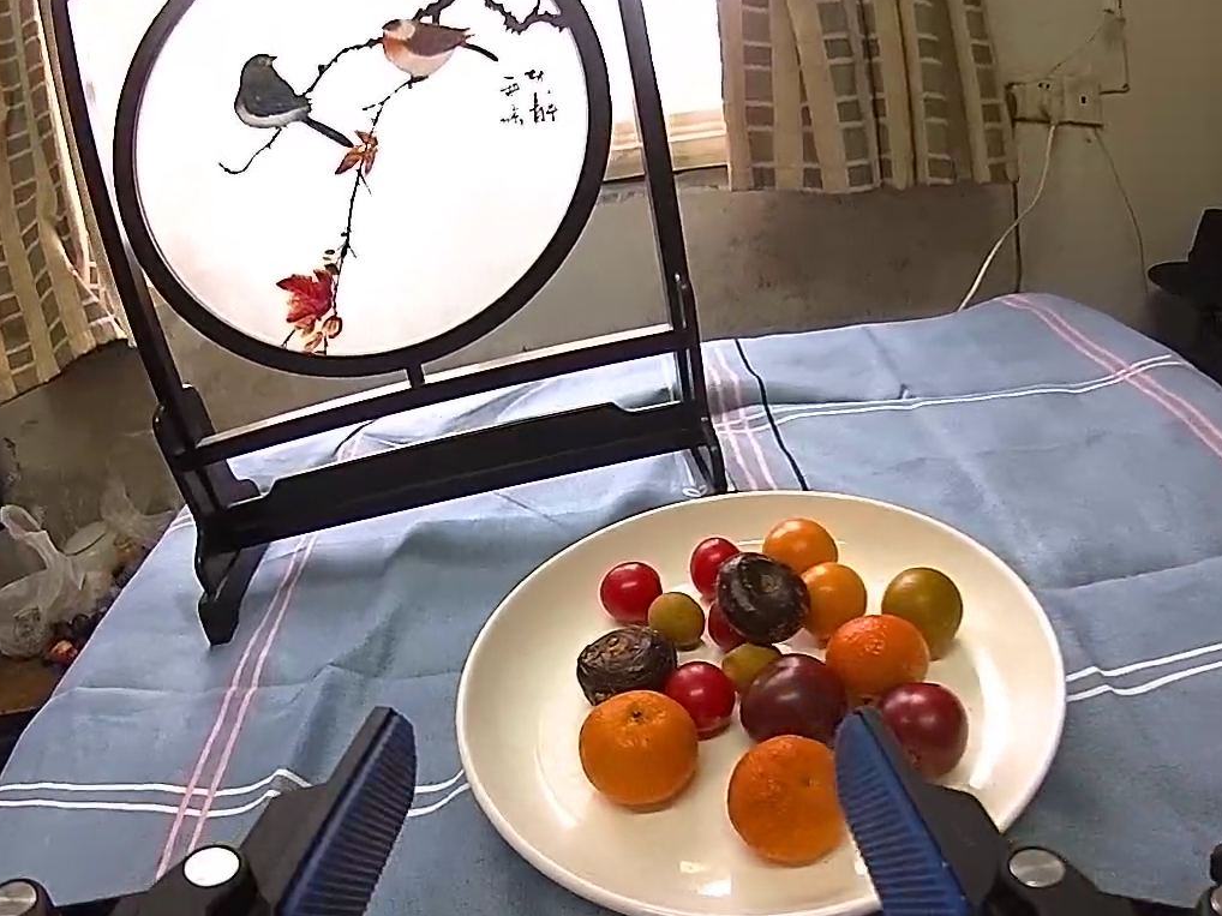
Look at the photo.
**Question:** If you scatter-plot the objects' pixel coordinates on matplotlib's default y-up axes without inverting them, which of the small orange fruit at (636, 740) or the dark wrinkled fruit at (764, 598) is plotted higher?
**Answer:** the small orange fruit

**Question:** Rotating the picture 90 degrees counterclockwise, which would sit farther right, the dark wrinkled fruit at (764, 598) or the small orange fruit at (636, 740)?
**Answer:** the small orange fruit

